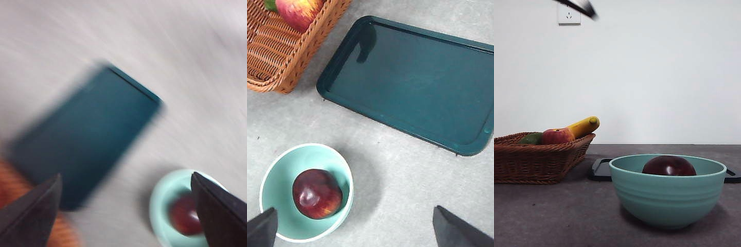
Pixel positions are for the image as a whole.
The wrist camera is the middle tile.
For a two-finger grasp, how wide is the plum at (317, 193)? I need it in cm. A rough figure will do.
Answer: My estimate is 6 cm.
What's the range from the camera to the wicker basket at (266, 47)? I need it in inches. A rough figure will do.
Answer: Somewhere near 20 in.
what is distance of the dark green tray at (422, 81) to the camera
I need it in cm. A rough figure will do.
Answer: I'd say 40 cm.
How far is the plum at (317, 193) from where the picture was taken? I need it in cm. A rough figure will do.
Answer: Estimated at 33 cm.
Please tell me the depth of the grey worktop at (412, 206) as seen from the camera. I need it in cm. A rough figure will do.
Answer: Maybe 35 cm.
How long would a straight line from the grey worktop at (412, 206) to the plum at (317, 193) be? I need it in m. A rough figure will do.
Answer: Roughly 0.12 m in a straight line.
